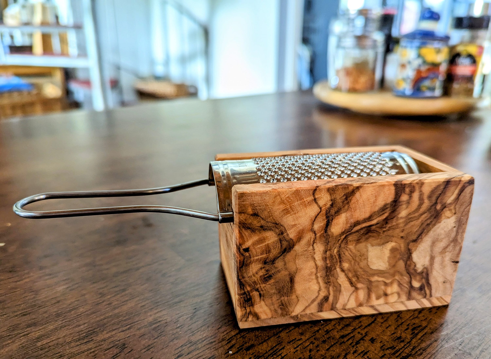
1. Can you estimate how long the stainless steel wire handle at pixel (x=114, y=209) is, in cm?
Looks like 10 centimeters.
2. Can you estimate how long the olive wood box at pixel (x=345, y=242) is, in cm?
Looks like 11 centimeters.
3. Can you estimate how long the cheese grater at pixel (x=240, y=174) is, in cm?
Looks like 19 centimeters.
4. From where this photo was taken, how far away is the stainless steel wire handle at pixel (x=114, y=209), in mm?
Approximately 229 millimeters.
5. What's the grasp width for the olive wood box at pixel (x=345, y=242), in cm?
I'd estimate 8 centimeters.
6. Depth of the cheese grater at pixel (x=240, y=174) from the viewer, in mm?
Roughly 239 millimeters from the viewpoint.
